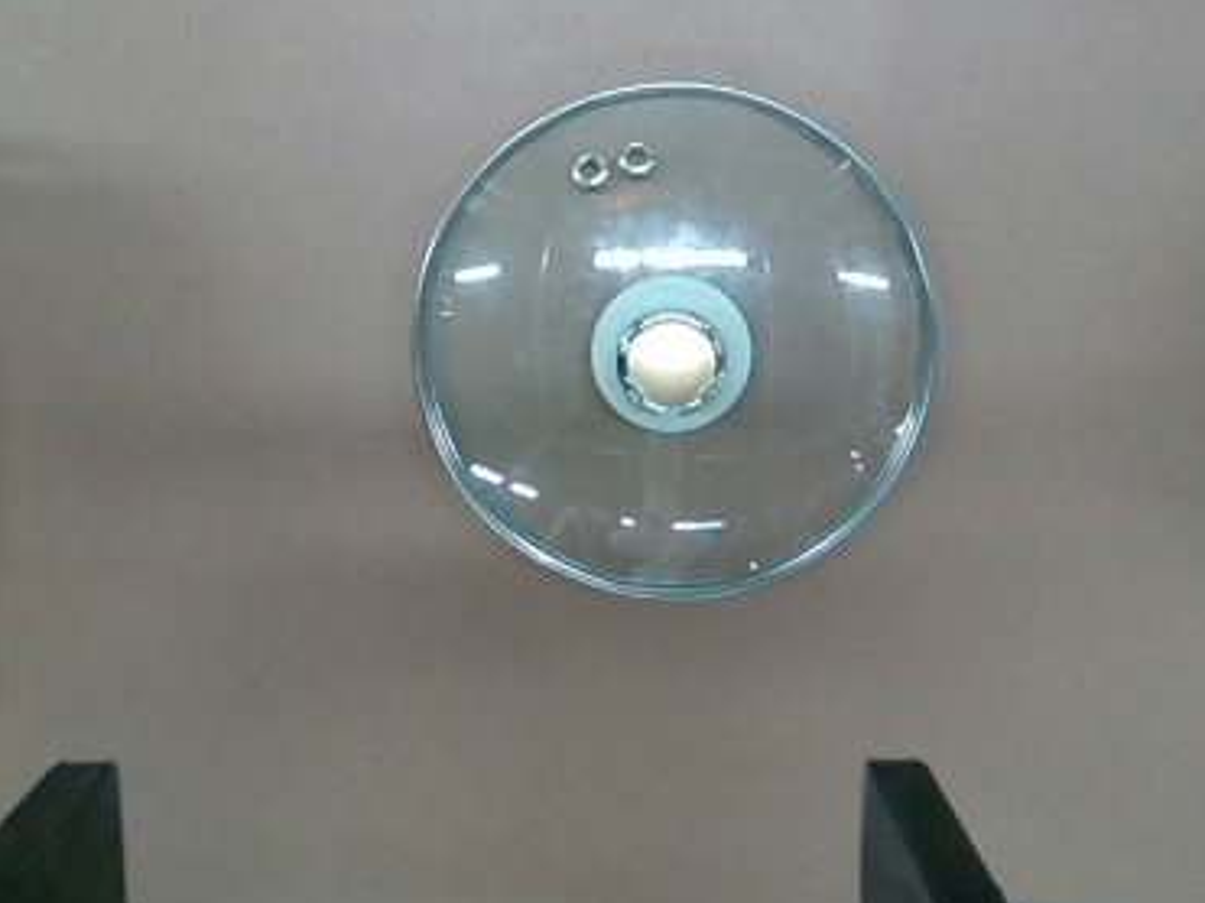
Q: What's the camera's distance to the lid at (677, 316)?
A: 56.4 cm
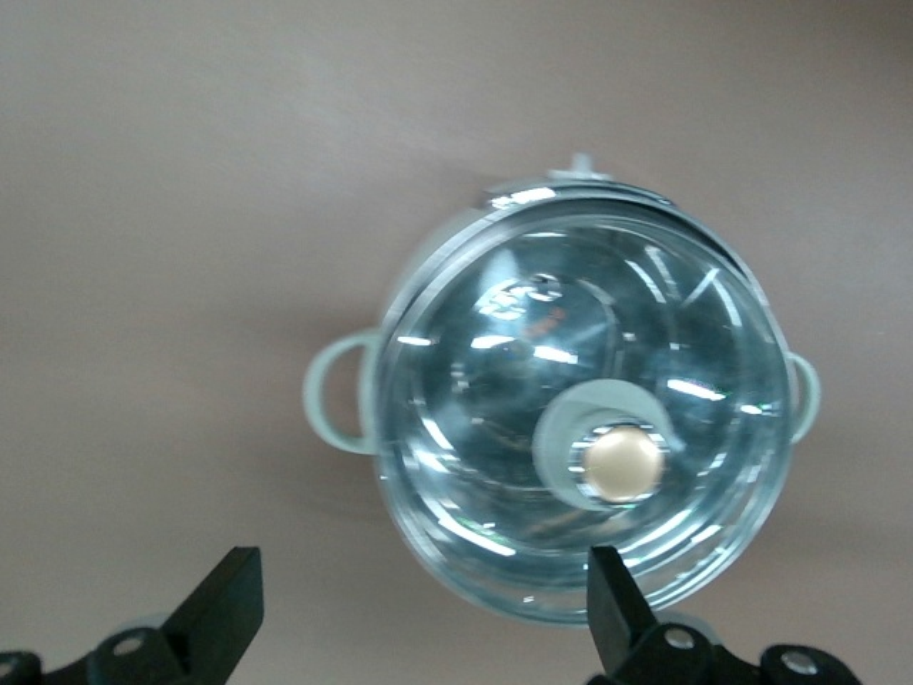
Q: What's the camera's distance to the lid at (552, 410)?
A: 27.9 cm
